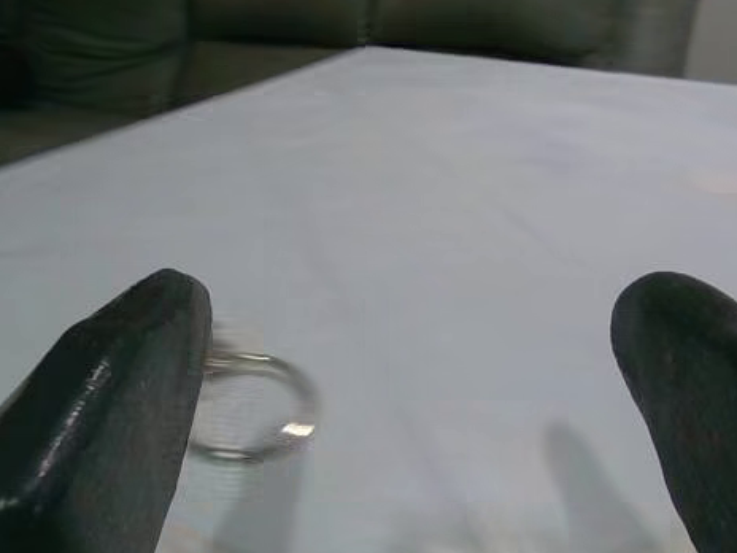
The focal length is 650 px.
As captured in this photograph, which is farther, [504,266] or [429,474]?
[504,266]

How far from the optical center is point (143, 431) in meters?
0.074

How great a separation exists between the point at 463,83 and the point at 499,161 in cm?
26.0

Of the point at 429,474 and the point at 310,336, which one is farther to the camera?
the point at 310,336

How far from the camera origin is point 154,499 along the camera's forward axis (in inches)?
3.12

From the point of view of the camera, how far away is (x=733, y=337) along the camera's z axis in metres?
0.075

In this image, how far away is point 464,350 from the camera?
8.73 inches

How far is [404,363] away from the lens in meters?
0.213

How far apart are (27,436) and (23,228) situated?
0.863 feet

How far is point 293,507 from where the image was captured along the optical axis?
15.9cm

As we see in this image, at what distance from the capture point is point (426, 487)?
16.7 centimetres

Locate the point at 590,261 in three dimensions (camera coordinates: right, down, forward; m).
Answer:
(0.099, -0.007, 0.290)

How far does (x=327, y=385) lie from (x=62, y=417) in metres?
0.142

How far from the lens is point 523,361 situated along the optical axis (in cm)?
21.8

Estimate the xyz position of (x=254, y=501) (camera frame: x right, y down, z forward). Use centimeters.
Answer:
(-2.8, 5.6, 16.0)

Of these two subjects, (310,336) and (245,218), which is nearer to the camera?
(310,336)

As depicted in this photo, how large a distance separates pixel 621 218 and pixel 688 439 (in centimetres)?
27.6
